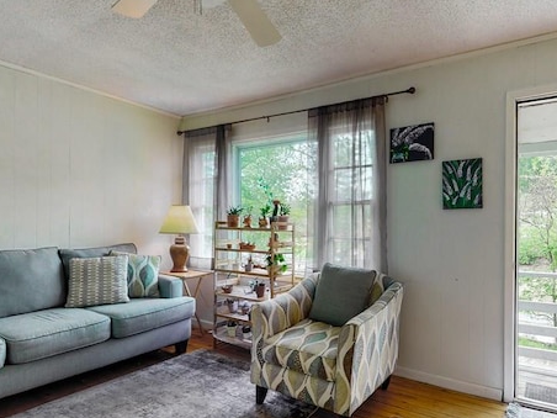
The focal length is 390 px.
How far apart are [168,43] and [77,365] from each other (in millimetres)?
2351

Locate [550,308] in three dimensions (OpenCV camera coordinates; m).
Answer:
(2.45, 0.90, 3.53)

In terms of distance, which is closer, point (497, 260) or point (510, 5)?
point (510, 5)

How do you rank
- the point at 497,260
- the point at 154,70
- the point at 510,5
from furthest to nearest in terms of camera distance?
the point at 154,70
the point at 497,260
the point at 510,5

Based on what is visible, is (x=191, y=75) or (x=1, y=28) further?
(x=191, y=75)

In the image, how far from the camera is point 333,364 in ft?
7.17

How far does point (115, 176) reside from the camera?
155 inches

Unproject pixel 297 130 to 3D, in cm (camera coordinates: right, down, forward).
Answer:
(18, -75, 375)

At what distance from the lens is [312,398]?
7.40 ft

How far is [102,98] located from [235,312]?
2.48 m

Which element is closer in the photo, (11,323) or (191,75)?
(11,323)

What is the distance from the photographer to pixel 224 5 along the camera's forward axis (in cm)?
228

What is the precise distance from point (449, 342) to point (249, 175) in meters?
2.48

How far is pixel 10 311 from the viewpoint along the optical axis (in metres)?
2.81

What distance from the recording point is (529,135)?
12.9 feet

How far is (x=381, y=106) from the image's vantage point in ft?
10.5

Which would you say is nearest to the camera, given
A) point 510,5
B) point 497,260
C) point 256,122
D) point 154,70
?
point 510,5

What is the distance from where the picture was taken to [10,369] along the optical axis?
7.67 ft

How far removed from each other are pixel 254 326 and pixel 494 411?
166cm

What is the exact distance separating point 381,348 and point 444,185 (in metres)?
1.30

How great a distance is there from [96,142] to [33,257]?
127 centimetres

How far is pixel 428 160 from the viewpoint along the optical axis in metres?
3.02

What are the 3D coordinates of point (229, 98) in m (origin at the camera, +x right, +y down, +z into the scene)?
(-0.50, -1.12, 3.95)
